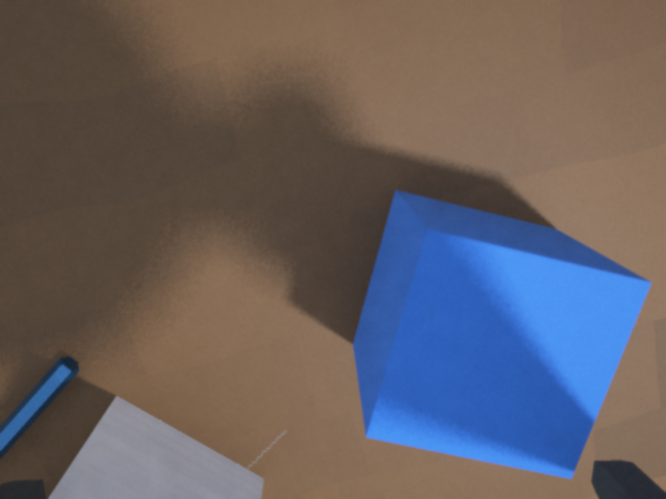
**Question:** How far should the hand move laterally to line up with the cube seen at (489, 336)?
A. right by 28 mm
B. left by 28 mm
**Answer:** A

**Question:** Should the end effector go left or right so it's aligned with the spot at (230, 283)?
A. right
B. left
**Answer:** B

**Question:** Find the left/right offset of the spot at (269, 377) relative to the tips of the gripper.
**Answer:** left by 12 mm

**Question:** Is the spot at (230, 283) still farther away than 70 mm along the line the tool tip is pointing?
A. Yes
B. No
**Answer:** B

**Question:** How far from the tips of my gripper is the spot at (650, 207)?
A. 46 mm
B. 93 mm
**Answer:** B

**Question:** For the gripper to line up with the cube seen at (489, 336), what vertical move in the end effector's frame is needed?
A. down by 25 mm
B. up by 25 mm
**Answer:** B

